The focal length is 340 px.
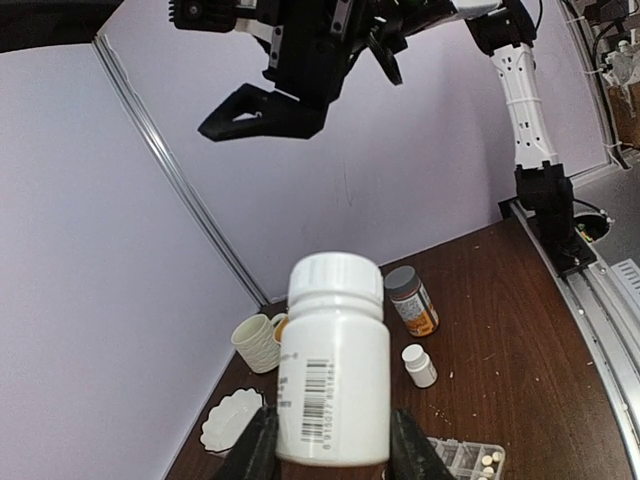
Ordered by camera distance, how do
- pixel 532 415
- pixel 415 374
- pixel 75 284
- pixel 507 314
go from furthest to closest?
pixel 75 284 → pixel 507 314 → pixel 415 374 → pixel 532 415

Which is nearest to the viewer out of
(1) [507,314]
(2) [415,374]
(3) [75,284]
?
(2) [415,374]

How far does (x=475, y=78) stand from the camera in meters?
0.589

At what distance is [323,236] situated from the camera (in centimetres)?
85.4

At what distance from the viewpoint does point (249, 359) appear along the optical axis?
0.636 meters

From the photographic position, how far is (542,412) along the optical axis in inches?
11.44

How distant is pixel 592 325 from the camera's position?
33.4cm

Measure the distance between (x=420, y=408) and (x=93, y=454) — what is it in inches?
21.91

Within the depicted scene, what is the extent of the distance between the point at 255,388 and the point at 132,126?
2.443ft

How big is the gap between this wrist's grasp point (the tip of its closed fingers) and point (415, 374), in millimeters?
350

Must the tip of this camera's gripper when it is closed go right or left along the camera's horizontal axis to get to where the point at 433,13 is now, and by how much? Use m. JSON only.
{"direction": "right", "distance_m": 0.099}

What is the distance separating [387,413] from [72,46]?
3.548 ft

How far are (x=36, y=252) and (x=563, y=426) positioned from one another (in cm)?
83.8

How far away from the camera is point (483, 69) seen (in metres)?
0.575

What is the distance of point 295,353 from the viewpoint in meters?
0.085

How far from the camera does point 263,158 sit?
787mm

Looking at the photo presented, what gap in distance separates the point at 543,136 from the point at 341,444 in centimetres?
50.3

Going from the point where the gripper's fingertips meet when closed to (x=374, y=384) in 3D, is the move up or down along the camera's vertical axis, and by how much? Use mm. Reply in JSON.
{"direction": "up", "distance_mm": 19}

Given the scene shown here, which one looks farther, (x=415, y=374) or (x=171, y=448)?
(x=171, y=448)

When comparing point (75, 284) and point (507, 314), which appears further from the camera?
point (75, 284)

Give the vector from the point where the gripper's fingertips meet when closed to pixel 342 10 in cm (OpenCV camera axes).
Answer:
(0.7, -20.3, 8.1)

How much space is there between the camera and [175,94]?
0.749m

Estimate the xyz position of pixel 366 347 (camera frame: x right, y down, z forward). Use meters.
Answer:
(0.010, 0.025, 0.085)

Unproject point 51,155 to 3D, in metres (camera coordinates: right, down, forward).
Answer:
(-0.599, -0.205, 0.536)

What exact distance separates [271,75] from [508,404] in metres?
0.412

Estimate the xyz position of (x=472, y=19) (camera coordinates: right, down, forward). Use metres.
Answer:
(0.218, -0.353, 0.400)
